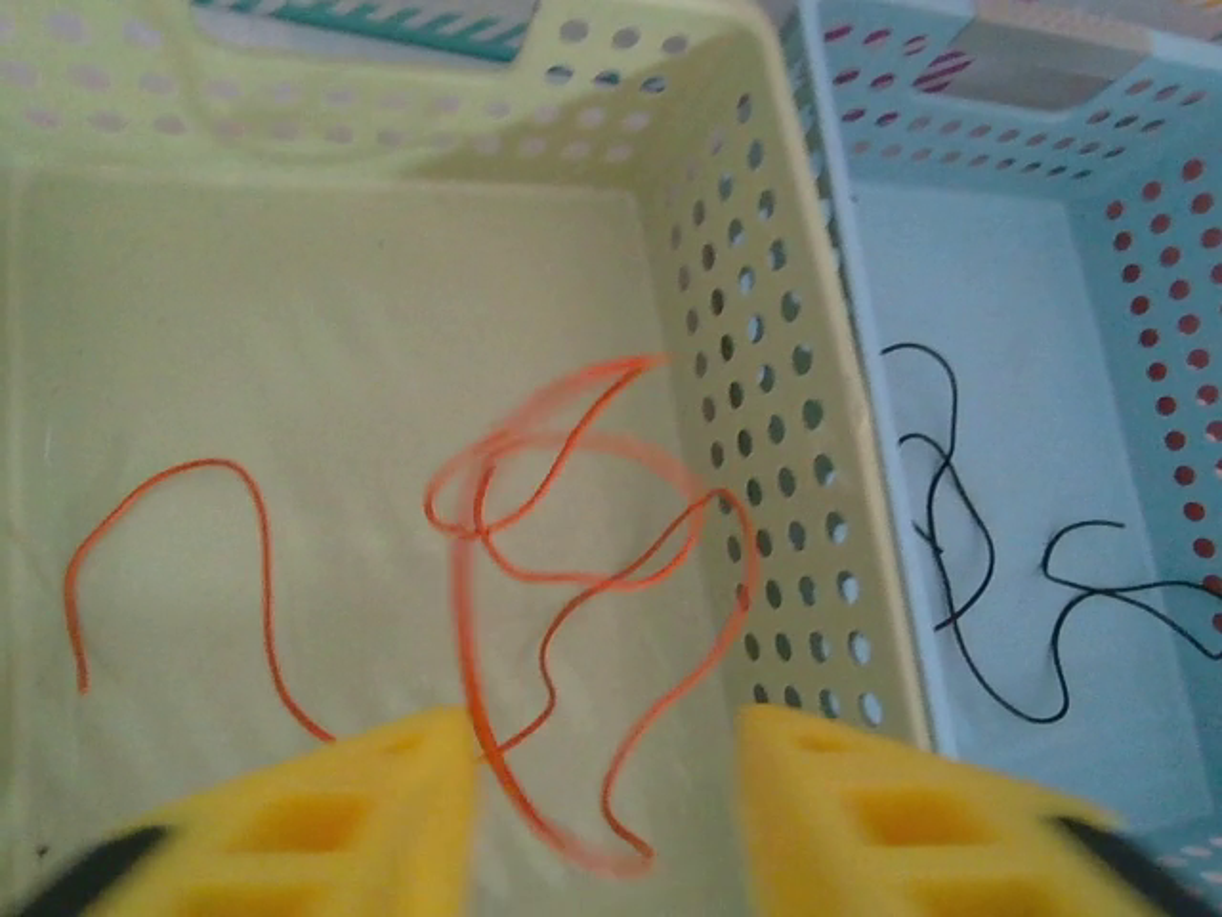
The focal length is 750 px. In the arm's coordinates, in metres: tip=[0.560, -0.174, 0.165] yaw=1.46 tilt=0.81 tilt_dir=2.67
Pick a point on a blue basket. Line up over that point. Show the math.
Blue basket: pixel (1016, 161)
Going straight down, the gripper lands at: (443, 710)
Offset right in the image ≈ 0.218 m
Offset up in the image ≈ 0.213 m
Image right, in the arm's axes = (cos(yaw), sin(yaw)) = (cos(1.46), sin(1.46)) = (0.111, 0.994)
Image up, in the arm's axes = (-sin(yaw), cos(yaw)) = (-0.994, 0.111)
Move = offset right · image right + offset up · image up = 0.218 · (0.111, 0.994) + 0.213 · (-0.994, 0.111) = (-0.188, 0.240) m
New position = tip + move = (0.560, -0.174) + (-0.188, 0.240) = (0.372, 0.066) m
Length of the move = √((-0.188)² + 0.240²) = 0.305 m
Already lined up (within 0.02 m)? 0.305 ≥ 0.02, so no
